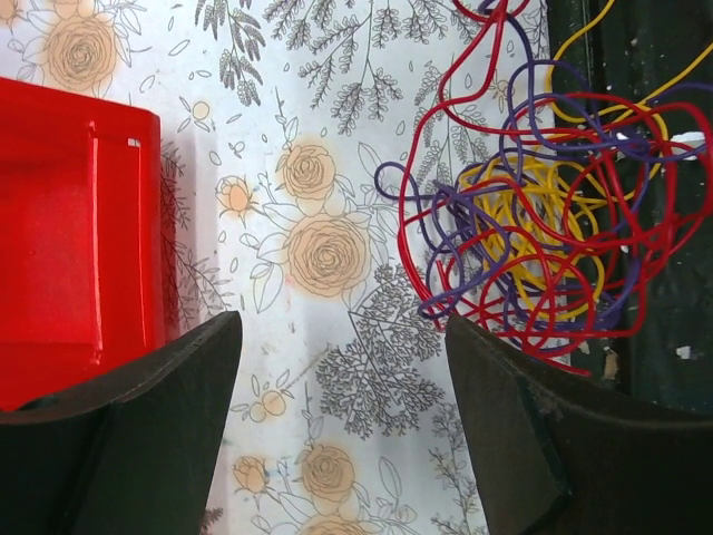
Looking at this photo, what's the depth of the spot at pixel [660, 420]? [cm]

5.9 centimeters

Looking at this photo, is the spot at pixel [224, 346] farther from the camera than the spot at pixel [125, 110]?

No

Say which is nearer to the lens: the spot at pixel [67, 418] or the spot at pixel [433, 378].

The spot at pixel [67, 418]

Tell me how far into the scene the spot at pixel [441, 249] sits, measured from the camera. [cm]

20.2 centimeters

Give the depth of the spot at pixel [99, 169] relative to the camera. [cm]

18.1 centimeters

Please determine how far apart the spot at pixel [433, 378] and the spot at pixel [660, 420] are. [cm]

14.8 centimeters

